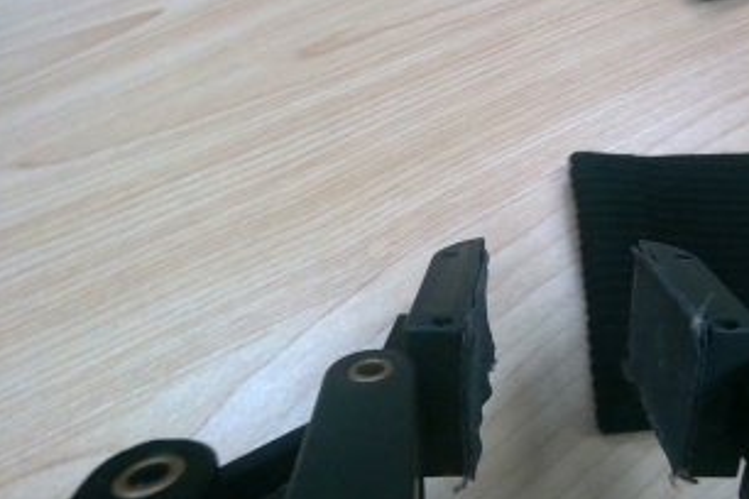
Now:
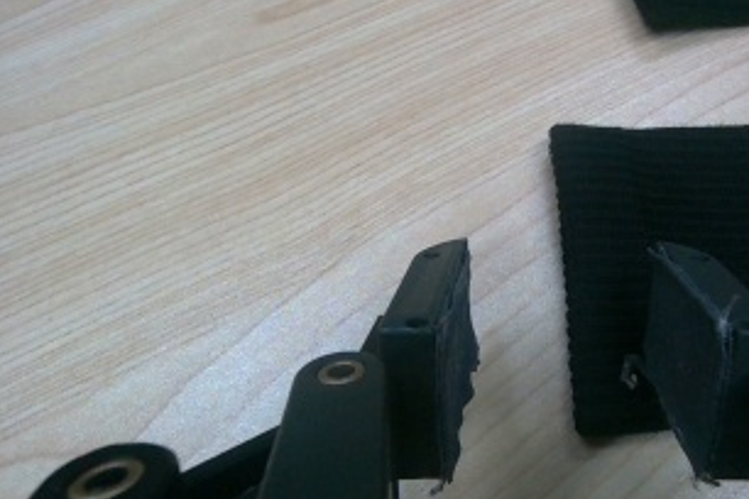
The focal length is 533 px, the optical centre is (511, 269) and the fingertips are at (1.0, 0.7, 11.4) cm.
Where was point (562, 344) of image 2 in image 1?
[584, 350]
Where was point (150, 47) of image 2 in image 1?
[200, 81]
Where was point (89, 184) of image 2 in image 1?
[148, 204]
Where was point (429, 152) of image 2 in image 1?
[458, 177]
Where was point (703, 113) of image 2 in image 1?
[709, 142]
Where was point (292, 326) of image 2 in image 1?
[336, 333]
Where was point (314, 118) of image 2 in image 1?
[352, 145]
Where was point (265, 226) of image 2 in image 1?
[310, 242]
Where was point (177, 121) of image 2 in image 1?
[226, 147]
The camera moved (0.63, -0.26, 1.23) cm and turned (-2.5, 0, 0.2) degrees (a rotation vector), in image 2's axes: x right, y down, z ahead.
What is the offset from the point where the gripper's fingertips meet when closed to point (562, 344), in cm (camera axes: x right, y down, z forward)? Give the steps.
In image 1: (584, 350)
Lens distortion: small
Without the rotation = (584, 350) rotated by (2.5, 0, -0.2) degrees = (584, 326)
Shift in x = 584 − 562 = 22 px
Pixels from centre = 584 − 511 = 73 px
Depth = (focal length × move right − pixels from centre × move ahead) ÷ shift = (533 × 0.63 − 73 × 1.23) ÷ 22 = (335.79 − 89.79) ÷ 22 = 246 ÷ 22 = 11.2 cm
Right of the camera = (x − centre x) × depth ÷ focal length = (562 − 511) × 11.2 ÷ 533 = 1.1 cm
Down from the camera = (y − centre y) × depth ÷ focal length = (344 − 269) × 11.2 ÷ 533 = 1.6 cm
Offset = (right, down, depth) − fingertips = (1.1, 1.6, 11.2) − (1.0, 0.7, 11.4) = (0.1, 0.9, -0.2) cm
Between the fingers? yes
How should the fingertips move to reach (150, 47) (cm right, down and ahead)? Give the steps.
In image 1: (200, 81)
Lens distortion: small
Without the rotation = (200, 81) rotated by (2.5, 0, -0.2) degrees = (194, 56)
Shift in x = 194 − 150 = 44 px
Pixels from centre = 194 − 511 = -317 px
Depth = (focal length × move right − pixels from centre × move ahead) ÷ shift = (533 × 0.63 − (-317) × 1.23) ÷ 44 = (335.79 − (-389.91)) ÷ 44 = 725.7 ÷ 44 = 16.5 cm
Right of the camera ≈ -11.3 cm
Down from the camera ≈ -7.0 cm
Offset = (right, down, depth) − fingertips = (-11.3, -7.0, 16.5) − (1.0, 0.7, 11.4) = (-12.3, -7.7, 5.1) cm
Between the fingers? no
